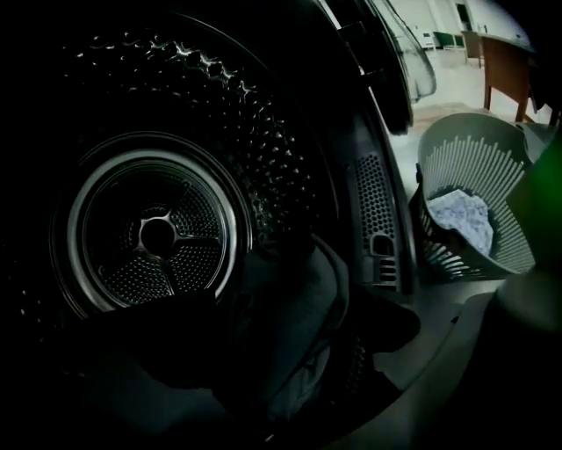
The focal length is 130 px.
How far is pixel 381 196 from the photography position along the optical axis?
14.3 cm

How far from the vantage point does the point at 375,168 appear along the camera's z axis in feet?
0.487

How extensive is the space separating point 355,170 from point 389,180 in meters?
0.048

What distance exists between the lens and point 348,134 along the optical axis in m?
0.158

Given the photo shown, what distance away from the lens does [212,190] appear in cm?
38.6

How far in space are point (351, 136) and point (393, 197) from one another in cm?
10.2

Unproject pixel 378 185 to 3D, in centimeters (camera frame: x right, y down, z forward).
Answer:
(11.9, -5.2, 14.6)

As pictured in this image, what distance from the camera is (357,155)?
0.163 m

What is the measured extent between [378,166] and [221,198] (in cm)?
41.9

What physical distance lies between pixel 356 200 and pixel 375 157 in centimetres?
7.1

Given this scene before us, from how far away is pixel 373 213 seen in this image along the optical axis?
0.467 feet

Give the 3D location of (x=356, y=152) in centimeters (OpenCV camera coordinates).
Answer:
(10.2, -10.5, 16.4)

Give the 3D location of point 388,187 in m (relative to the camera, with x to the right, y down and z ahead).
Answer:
(0.133, -0.048, 0.142)

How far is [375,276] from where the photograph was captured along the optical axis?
113 mm

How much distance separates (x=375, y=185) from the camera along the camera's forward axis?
147 mm

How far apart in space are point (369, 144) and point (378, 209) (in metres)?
0.093

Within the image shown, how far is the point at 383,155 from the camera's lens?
142 millimetres
